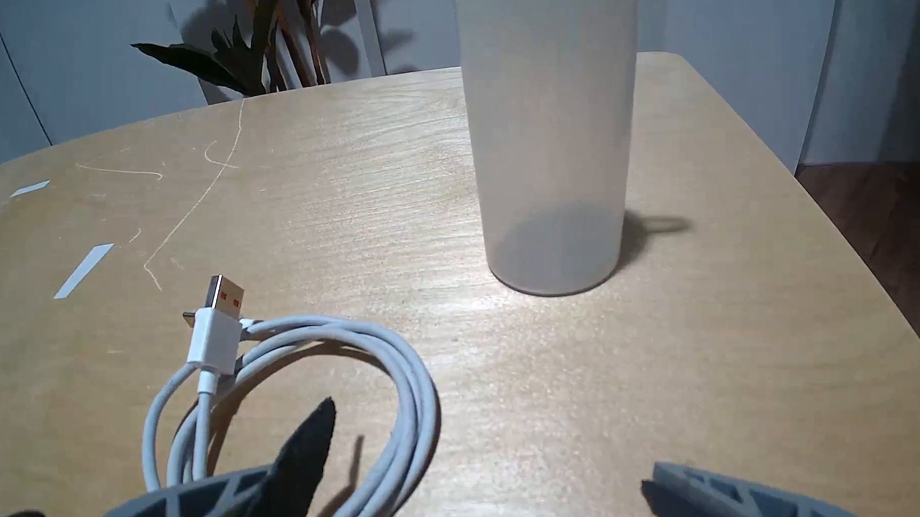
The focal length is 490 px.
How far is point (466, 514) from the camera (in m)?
0.12
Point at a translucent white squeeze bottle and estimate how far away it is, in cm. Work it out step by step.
Position in the image: (545, 110)
Edges: (460, 65), (636, 61)
Span in pixels = √((636 - 460)² + (65 - 61)²) = 176 px
Physical span ≈ 4.8 cm
Distance = focal length · physical span / span in pixels = 490 · 4.8 / 176 = 13.4 cm
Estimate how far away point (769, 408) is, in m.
0.13
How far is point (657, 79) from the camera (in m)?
0.32
